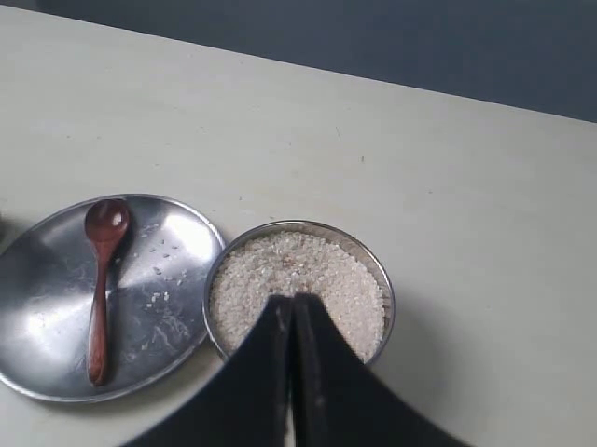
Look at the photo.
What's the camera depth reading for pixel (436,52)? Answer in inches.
33.9 in
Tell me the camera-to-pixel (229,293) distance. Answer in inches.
13.2 in
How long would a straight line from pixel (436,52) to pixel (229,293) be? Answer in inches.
27.6 in
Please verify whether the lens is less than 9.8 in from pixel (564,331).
no
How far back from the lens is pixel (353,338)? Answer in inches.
12.6 in
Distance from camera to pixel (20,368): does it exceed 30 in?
no
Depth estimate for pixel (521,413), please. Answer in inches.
13.7 in
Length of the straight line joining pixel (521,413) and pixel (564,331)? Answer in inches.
3.6 in
